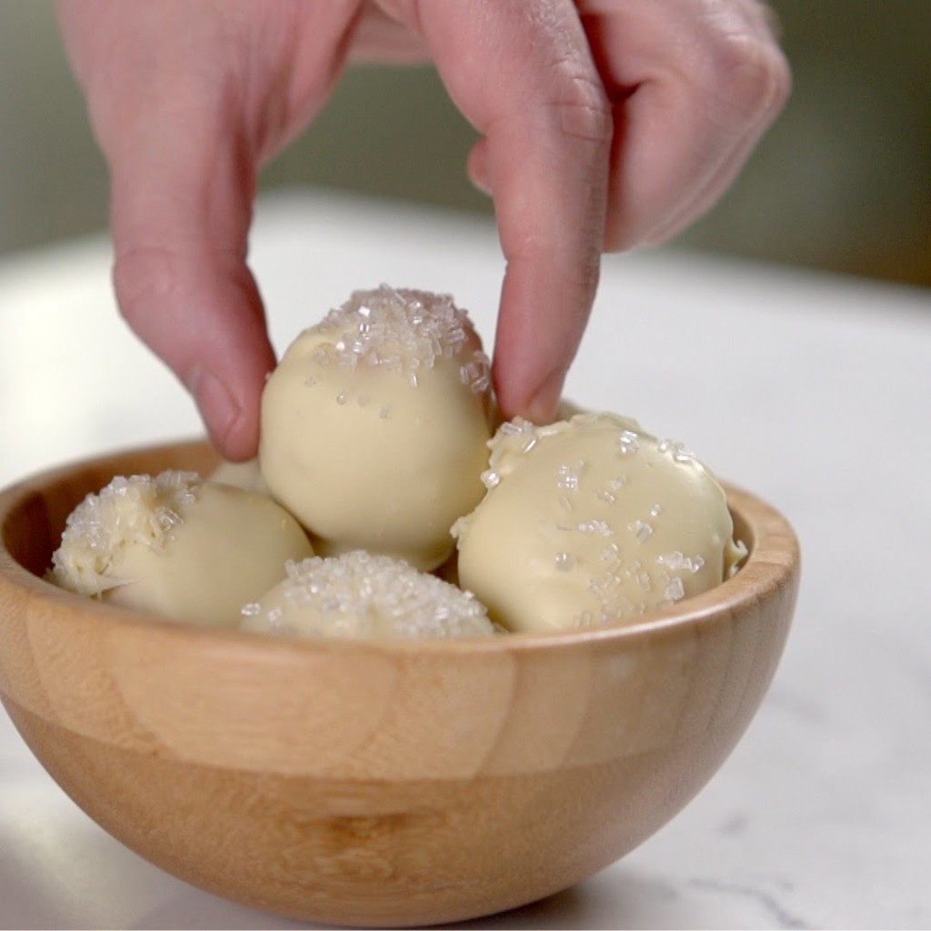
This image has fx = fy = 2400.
[request] Give me the direct distance from the white chocolate coated truffle near (593,525) to pixel (280,15). I need it in centimetres. Round it.
[reply] around 15 cm
[request] I wonder if pixel (736,602) is further away from the camera than pixel (880,781).
[reply] no
[request] Which is nearer to the camera, would you say: pixel (280,15) or the white chocolate coated truffle near (593,525)?
[reply] the white chocolate coated truffle near (593,525)
[request] Need depth of pixel (255,581) from the camera. I need it in centimetres. Round it.
[reply] around 34 cm
[request] Report the point-to-point distance between pixel (880,781) and pixel (255,581). I need it in centimetres. Round it.
[reply] around 11 cm
